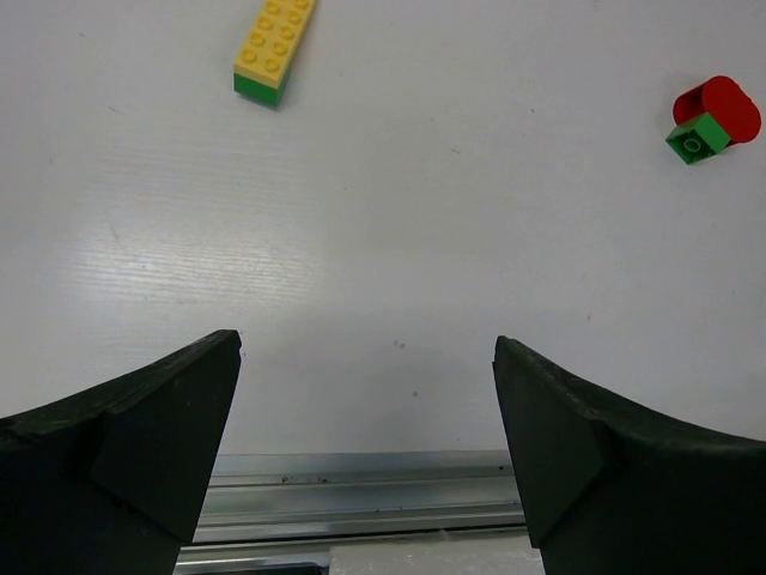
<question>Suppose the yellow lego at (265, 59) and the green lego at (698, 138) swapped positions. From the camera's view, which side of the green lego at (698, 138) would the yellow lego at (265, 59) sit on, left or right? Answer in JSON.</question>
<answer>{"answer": "right"}</answer>
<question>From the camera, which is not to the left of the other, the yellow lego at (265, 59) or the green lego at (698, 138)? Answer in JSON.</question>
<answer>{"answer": "the green lego"}</answer>
